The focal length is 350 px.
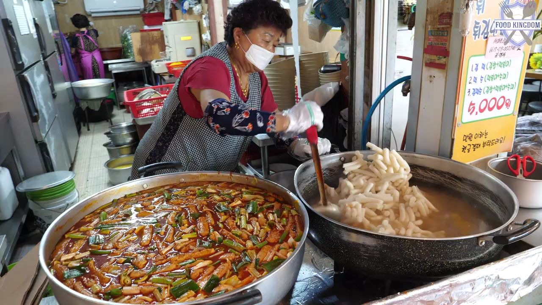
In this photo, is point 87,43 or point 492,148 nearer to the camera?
point 492,148

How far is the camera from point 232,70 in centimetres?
183

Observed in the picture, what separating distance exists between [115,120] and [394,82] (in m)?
7.01

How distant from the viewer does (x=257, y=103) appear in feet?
6.70

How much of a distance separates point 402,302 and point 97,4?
32.3 ft

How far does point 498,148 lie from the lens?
174cm

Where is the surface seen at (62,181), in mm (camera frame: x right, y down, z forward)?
(-2045, 289, 3447)

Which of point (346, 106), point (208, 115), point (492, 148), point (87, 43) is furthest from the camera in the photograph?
point (87, 43)

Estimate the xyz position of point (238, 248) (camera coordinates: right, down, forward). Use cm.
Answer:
(-11, 33, 118)

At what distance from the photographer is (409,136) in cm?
178

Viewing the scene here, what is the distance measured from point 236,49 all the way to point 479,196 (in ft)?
4.34

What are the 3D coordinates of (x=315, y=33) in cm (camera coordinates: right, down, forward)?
(36, -96, 283)

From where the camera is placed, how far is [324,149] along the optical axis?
189 centimetres

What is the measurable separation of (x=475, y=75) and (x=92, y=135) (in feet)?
22.4

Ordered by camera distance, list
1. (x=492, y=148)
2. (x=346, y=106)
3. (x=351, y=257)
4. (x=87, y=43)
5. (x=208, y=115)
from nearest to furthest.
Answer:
(x=351, y=257), (x=208, y=115), (x=492, y=148), (x=346, y=106), (x=87, y=43)

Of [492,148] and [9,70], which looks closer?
[492,148]

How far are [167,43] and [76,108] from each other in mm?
2534

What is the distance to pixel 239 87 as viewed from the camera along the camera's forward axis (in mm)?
1892

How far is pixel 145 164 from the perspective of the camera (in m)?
2.03

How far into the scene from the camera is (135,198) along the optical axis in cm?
150

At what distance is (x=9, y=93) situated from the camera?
129 inches

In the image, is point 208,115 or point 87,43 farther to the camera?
point 87,43

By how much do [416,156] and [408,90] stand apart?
1.21 feet
